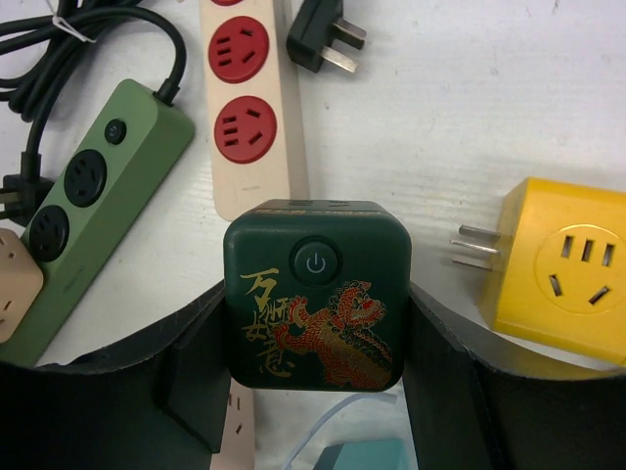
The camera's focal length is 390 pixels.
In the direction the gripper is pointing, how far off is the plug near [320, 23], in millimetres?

124 millimetres

